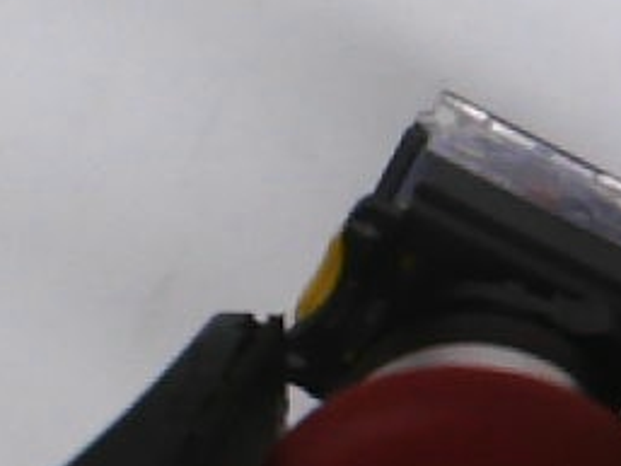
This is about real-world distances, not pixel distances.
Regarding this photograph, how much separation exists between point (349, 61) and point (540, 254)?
164mm

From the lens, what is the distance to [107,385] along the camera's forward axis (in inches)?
12.32

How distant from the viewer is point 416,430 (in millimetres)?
99

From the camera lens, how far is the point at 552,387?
0.329 ft

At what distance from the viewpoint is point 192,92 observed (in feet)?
0.97

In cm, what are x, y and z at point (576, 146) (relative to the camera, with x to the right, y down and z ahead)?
(6.5, -2.1, 28.6)

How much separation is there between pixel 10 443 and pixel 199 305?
6.0cm

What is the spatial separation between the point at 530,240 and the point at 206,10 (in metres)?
0.18

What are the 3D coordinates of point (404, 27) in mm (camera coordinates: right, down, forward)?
(23, -50, 287)

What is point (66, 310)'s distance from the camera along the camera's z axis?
31.1 centimetres

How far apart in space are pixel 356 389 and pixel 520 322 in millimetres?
29

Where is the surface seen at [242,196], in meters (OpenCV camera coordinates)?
(-0.017, -0.009, 0.300)

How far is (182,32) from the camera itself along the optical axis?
0.29 metres

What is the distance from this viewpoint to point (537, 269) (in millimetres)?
133

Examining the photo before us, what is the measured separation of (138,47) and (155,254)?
5.2cm

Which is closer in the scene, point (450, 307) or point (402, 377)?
point (402, 377)

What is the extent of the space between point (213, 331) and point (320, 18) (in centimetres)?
18.2

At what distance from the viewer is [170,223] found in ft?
1.00

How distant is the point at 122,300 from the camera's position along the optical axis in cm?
30.9
